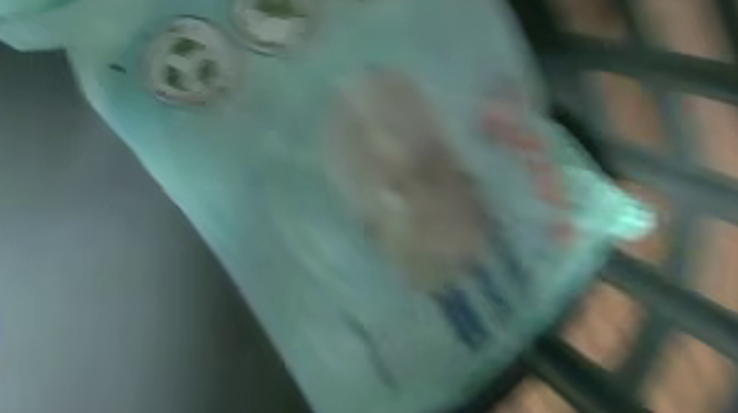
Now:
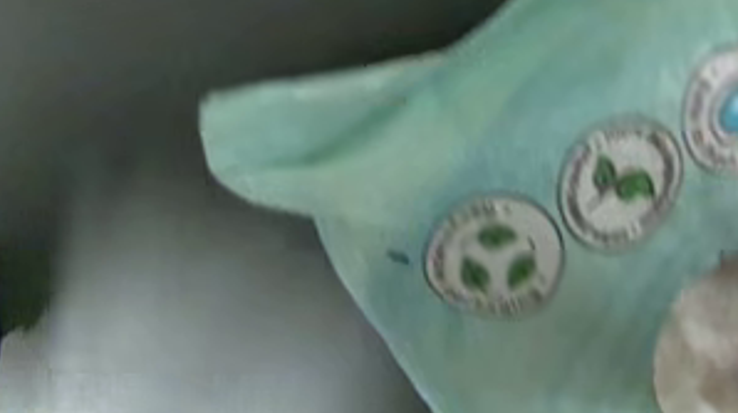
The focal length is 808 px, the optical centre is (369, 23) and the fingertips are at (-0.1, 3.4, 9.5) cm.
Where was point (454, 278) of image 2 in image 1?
[159, 80]
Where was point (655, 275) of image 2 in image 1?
[313, 72]
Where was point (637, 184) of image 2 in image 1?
[287, 6]
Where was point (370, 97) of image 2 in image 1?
out of view
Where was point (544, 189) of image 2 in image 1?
[217, 13]
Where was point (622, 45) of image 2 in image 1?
out of view
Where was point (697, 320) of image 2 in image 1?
[356, 108]
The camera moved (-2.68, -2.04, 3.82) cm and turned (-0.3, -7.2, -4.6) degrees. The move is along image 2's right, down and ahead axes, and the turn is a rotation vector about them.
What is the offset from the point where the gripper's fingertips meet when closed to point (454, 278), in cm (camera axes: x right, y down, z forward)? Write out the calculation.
In image 1: (159, 80)
Lens distortion: small
Without the rotation = (159, 80) rotated by (0.3, 7.2, 4.6) degrees = (261, 62)
Parallax in y = 62 - 278 = -216 px
Pixels from centre = 62 - 23 = 39 px
Depth = (focal length * move down - pixels from centre * move ahead) / parallax = (808 * (-2.04) - 39 * 3.82) / (-216) = (-1648.32 - 148.98) / (-216) = -1797.3 / (-216) = 8.3 cm
Right of the camera = (x - centre x) * depth / focal length = (454 - 369) * 8.3 / 808 = 0.9 cm
Down from the camera = (y - centre y) * depth / focal length = (278 - 23) * 8.3 / 808 = 2.6 cm
Offset = (right, down, depth) - fingertips = (0.9, 2.6, 8.3) - (-0.1, 3.4, 9.5) = (1.0, -0.8, -1.2) cm
Between the fingers? maybe
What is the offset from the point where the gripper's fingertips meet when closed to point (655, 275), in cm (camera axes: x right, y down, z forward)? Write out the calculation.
In image 1: (313, 72)
Lens distortion: small
Without the rotation = (313, 72) rotated by (0.3, 7.2, 4.6) degrees = (411, 67)
Parallax in x = 411 - 655 = -244 px
Pixels from centre = 411 - 369 = 42 px
Depth = (focal length * move right - pixels from centre * move ahead) / parallax = (808 * (-2.68) - 42 * 3.82) / (-244) = (-2165.44 - 160.44) / (-244) = -2325.88 / (-244) = 9.5 cm
Right of the camera = (x - centre x) * depth / focal length = (655 - 369) * 9.5 / 808 = 3.4 cm
Down from the camera = (y - centre y) * depth / focal length = (275 - 23) * 9.5 / 808 = 3.0 cm
Offset = (right, down, depth) - fingertips = (3.4, 3.0, 9.5) - (-0.1, 3.4, 9.5) = (3.5, -0.4, 0.0) cm
Between the fingers? maybe
